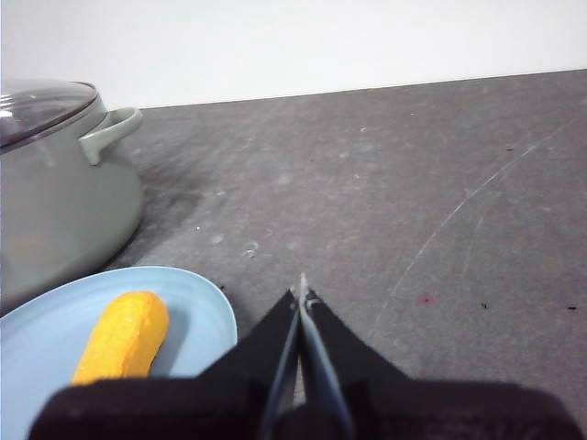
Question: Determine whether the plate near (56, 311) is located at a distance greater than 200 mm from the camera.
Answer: Yes

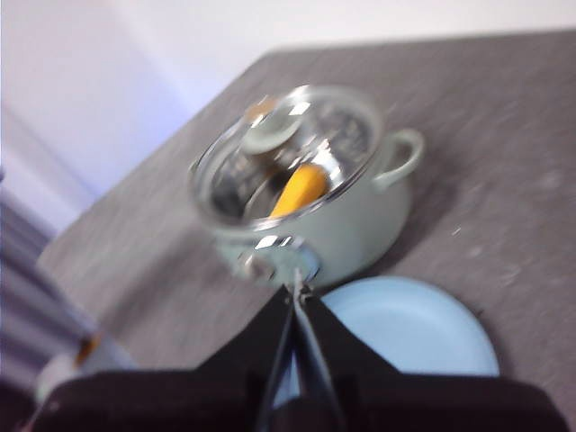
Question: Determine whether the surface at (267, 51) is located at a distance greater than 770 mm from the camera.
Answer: Yes

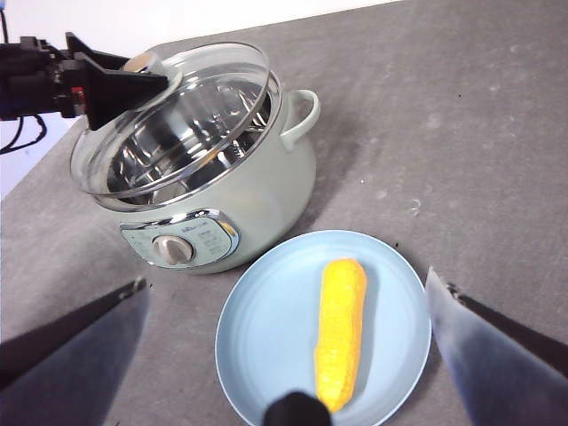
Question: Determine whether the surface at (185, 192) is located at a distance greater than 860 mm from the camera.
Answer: No

